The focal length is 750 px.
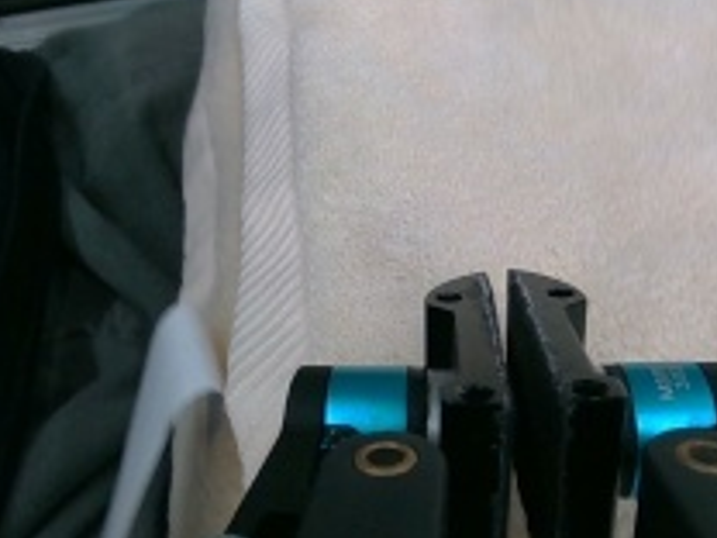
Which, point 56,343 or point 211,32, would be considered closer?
point 211,32

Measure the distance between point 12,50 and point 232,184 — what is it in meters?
0.246

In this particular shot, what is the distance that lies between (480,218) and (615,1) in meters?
0.083

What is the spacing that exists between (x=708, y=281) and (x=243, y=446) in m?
0.098

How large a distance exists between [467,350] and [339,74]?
0.133m

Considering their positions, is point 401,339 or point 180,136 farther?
point 180,136

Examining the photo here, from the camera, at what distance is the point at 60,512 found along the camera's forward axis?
0.235m

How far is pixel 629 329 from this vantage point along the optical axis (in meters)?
0.146

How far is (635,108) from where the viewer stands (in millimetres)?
179

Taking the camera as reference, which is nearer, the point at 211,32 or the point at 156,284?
the point at 211,32

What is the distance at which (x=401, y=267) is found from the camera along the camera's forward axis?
16.2 centimetres

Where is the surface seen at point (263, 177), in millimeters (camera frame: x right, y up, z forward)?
(-23, 22, 189)

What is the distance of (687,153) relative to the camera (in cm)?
16.7

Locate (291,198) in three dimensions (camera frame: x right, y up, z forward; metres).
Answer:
(-0.016, 0.017, 0.183)

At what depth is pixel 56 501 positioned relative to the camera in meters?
0.237

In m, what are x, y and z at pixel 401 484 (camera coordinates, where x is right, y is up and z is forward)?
(0.004, -0.019, 0.066)

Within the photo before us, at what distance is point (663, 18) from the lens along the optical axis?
0.196m

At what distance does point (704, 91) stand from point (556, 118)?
36 mm

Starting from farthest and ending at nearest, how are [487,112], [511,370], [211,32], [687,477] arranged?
[211,32], [487,112], [511,370], [687,477]

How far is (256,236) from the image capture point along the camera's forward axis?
0.178 metres

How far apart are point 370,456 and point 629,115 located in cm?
13.6

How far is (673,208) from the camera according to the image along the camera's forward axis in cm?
15.9

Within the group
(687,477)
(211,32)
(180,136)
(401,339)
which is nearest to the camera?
(687,477)
